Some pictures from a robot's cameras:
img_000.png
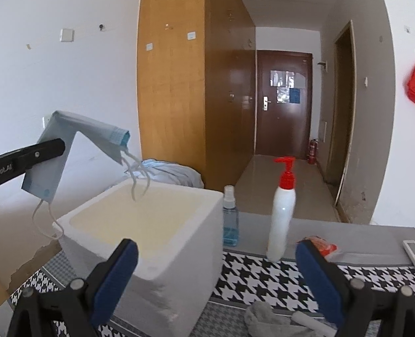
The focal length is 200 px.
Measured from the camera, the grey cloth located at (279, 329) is 190 mm away.
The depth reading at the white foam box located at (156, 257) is 161 mm.
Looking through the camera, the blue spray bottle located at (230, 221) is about 392 mm away.
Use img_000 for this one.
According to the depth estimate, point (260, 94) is 3496 mm from the camera.
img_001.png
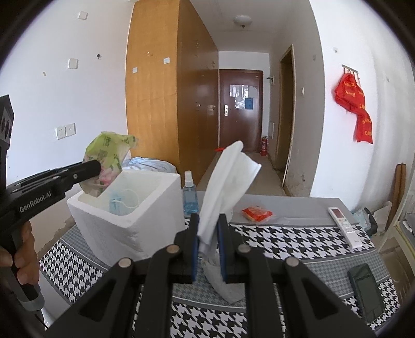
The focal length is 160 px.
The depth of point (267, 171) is 2709 mm.
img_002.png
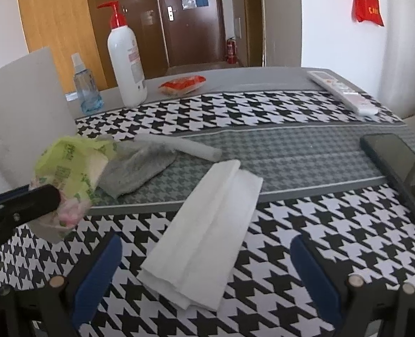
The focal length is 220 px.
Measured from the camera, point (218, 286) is 118 mm away.
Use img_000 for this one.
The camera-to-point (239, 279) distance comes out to 313 mm.
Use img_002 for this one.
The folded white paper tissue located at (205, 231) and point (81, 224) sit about 119 mm from each other.
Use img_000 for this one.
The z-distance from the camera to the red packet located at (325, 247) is 332 mm.
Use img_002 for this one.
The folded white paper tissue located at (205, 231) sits 142 mm from the camera.
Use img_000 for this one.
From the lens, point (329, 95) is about 2489 mm away.
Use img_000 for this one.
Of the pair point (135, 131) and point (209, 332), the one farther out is point (135, 131).
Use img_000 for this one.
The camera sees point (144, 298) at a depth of 155 mm.
